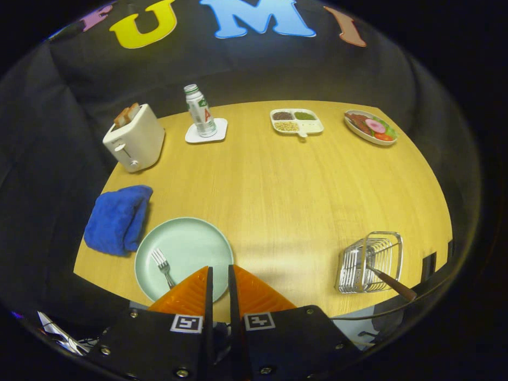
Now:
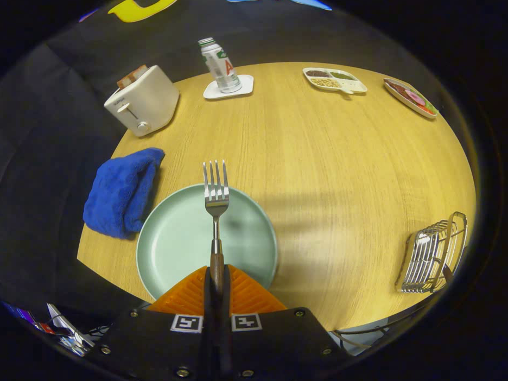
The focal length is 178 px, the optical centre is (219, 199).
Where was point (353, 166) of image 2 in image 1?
[295, 203]
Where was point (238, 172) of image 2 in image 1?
[208, 208]
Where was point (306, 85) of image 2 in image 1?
[269, 130]
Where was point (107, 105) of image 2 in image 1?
[105, 142]
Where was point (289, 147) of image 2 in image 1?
[247, 189]
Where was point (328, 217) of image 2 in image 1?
[271, 240]
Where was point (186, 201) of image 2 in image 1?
[171, 229]
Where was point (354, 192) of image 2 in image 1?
[293, 222]
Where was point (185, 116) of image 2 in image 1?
[169, 157]
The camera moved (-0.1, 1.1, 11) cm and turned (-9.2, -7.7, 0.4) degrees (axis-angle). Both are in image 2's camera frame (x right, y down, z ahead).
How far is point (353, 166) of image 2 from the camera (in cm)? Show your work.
In image 1: (295, 203)
Lens distortion: too large to triangulate
Estimated depth ≈ 21.1 cm
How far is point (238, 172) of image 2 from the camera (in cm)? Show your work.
In image 1: (208, 208)
Lens distortion: small
Without the rotation = (208, 208) rotated by (9.2, 7.7, -0.4) degrees = (232, 179)
Parallax in y = 179 - 172 = 7 px, too small to triangulate
Estimated depth ≈ 28.3 cm
